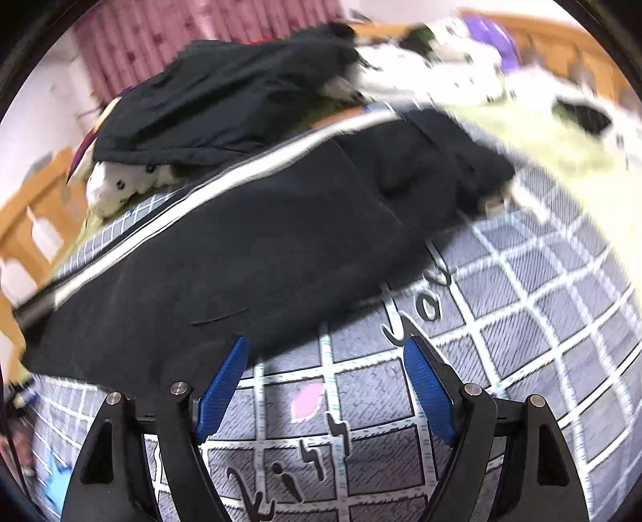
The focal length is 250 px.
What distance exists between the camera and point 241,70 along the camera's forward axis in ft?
0.896

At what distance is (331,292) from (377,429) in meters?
0.077

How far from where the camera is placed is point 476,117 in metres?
0.334

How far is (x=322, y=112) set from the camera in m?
0.452

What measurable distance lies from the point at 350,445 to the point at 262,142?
1.182ft

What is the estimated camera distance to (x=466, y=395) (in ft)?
0.218

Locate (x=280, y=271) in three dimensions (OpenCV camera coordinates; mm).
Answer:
(-26, -2, 144)

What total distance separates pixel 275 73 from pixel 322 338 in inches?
14.75

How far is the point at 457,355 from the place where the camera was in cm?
11.4

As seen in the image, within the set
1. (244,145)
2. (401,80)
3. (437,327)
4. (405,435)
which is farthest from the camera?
(401,80)

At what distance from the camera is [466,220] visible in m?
0.174

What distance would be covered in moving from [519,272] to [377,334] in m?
0.108

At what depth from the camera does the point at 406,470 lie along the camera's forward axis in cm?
8.4

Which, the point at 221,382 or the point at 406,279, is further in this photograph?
the point at 406,279

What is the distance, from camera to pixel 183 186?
0.379 meters

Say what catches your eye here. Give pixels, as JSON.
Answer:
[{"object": "pants", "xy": [249, 245]}]

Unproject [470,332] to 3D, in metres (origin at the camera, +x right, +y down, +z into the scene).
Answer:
(0.082, 0.033, 0.120)

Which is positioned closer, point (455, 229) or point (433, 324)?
point (433, 324)
